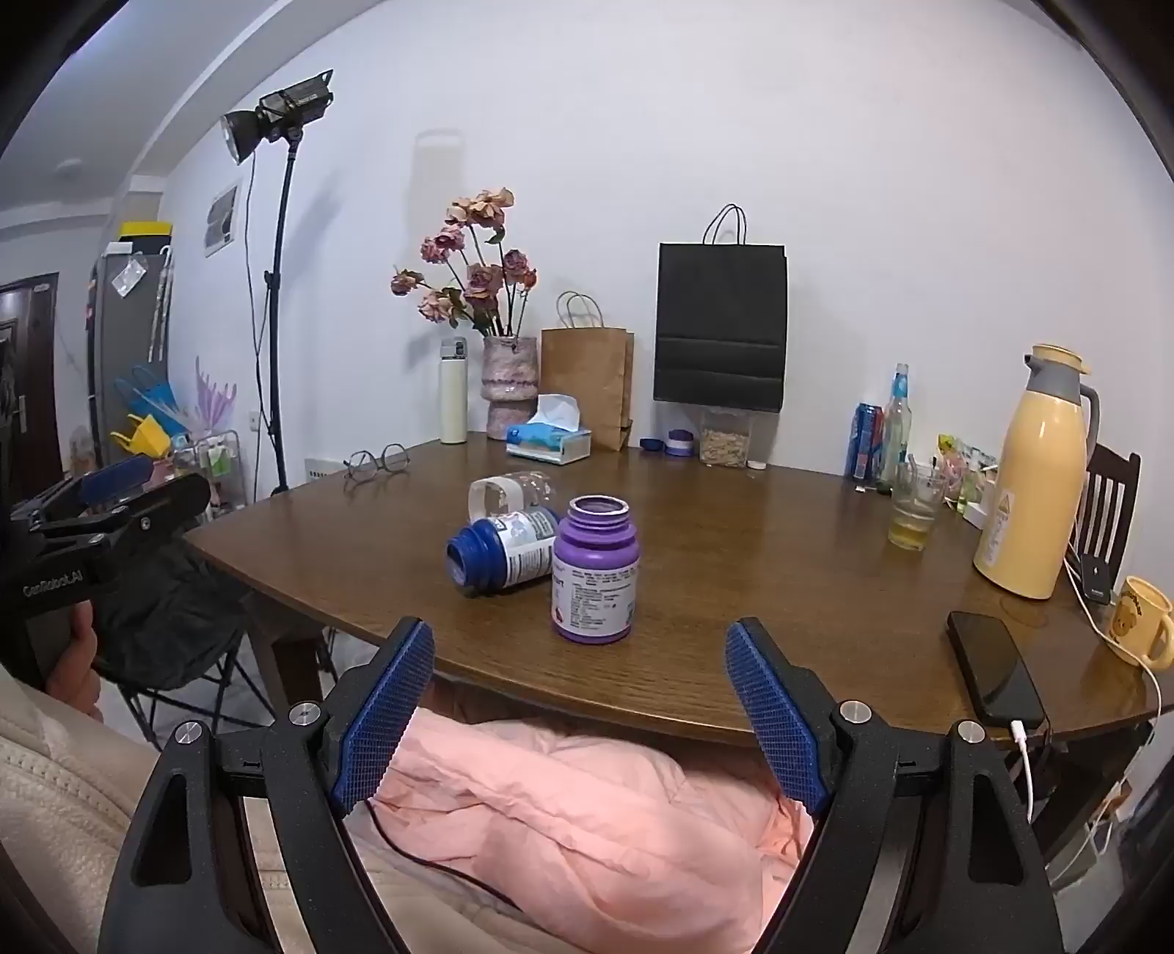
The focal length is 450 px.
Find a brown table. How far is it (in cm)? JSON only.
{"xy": [771, 588], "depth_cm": 41.2}
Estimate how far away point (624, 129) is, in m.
0.813
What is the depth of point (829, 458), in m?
0.897
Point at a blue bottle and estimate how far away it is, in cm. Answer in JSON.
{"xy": [503, 552], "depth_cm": 36.7}
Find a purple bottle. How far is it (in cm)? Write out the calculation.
Pixel: (595, 580)
Endpoints: (588, 644), (600, 494)
Span in the image = sqrt((600 - 588)**2 + (644 - 494)**2) = 150 px
Physical span ~ 11.2 cm
Distance = focal length * physical span / span in the image = 450 * 11.2 / 150 = 33.6 cm
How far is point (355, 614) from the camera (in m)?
0.337
